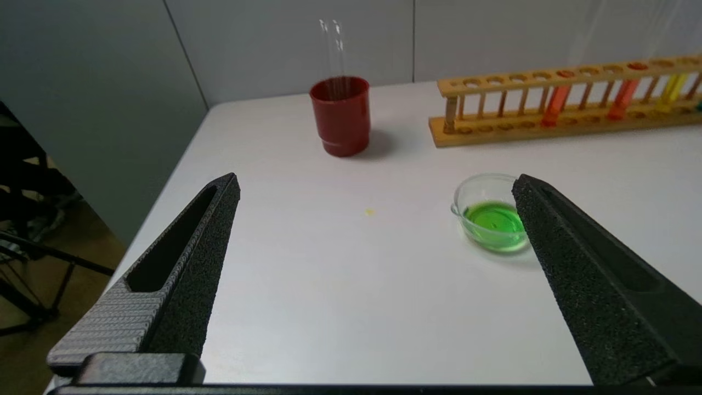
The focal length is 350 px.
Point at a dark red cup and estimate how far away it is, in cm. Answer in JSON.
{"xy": [330, 103], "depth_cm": 45.5}
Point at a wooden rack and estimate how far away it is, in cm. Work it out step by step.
Pixel: (664, 108)
Endpoints: (563, 68), (569, 135)
Span in the image = sqrt((569 - 563)**2 + (135 - 68)**2) = 67 px
Actual span ~ 9.0 cm
Distance from the camera = focal length * actual span / span in the image = 350 * 9.0 / 67 = 47.0 cm
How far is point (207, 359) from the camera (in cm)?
30.7
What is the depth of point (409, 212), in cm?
40.8
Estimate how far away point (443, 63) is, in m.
0.643
